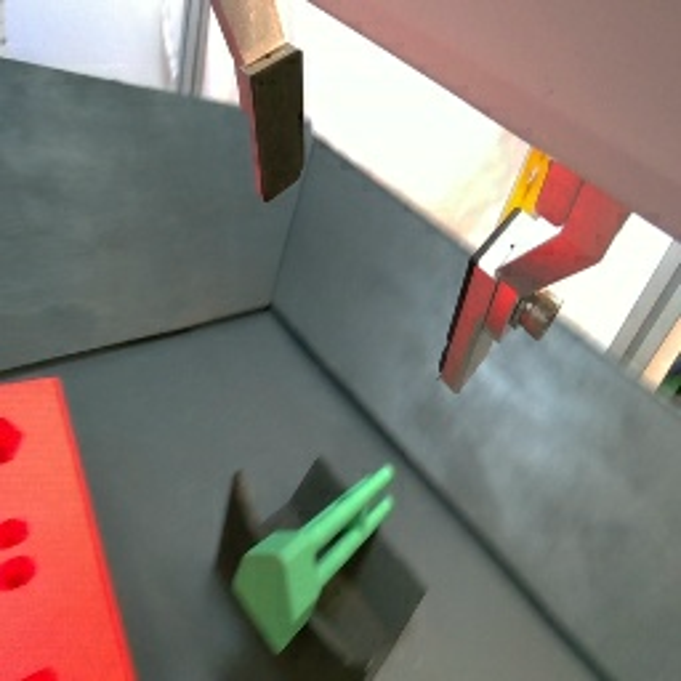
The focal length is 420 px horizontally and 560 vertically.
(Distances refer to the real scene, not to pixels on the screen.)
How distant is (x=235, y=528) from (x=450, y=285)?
0.343 m

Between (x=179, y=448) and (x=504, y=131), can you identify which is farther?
(x=504, y=131)

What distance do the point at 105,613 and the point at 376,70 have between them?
645 millimetres

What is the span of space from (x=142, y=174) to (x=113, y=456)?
233 millimetres

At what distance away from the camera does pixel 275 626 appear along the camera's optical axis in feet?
0.738

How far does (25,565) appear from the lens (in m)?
0.223

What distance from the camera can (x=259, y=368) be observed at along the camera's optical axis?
0.480 m

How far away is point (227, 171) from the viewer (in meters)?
0.526

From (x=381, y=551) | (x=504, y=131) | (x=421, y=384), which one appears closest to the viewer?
(x=381, y=551)

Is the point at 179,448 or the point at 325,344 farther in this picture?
the point at 325,344

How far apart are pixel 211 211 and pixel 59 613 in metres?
0.371

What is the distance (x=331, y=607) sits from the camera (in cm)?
31.1

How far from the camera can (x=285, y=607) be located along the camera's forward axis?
0.220 m

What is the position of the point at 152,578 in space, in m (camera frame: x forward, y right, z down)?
(0.288, -0.125, 0.123)

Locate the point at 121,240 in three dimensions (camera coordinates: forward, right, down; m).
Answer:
(0.425, -0.217, -0.079)

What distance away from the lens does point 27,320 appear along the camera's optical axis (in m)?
0.363

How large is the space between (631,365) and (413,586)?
341mm

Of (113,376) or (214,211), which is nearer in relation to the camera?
(113,376)

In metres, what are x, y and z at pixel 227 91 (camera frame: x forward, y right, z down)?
(0.869, -0.221, -0.396)

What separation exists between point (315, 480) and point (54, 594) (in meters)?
0.196

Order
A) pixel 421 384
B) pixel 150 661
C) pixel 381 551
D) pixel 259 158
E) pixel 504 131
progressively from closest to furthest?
pixel 259 158 < pixel 150 661 < pixel 381 551 < pixel 421 384 < pixel 504 131

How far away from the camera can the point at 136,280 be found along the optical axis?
43.3 centimetres

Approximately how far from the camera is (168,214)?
0.465 metres
